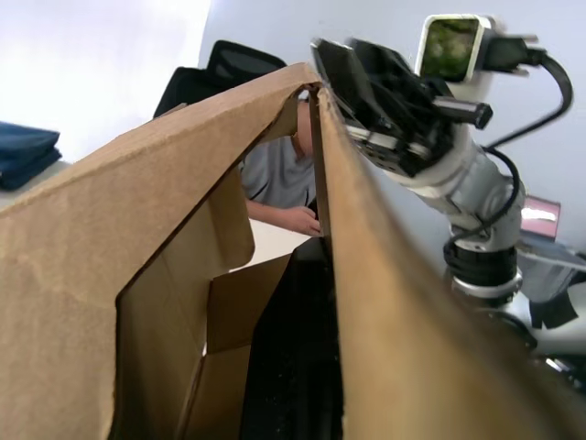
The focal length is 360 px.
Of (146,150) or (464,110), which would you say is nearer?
(146,150)

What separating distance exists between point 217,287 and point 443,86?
197 millimetres

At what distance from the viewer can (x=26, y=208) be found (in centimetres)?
6.4

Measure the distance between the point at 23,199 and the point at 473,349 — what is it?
0.247ft

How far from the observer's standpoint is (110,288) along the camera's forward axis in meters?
0.061

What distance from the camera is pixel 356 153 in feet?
0.204

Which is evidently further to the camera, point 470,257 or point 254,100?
point 470,257

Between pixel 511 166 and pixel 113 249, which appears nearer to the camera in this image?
pixel 113 249

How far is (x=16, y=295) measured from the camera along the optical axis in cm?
6.4

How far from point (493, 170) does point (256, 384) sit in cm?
29.5

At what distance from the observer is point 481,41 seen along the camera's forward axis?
0.227 m

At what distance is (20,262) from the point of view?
64 mm

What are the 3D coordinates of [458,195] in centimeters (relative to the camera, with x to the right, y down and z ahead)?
(13.1, -1.8, 28.5)

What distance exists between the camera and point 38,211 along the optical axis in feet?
0.206

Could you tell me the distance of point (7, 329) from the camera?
6.4 centimetres

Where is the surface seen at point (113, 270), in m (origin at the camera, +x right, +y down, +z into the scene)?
(-0.031, 0.009, 0.061)
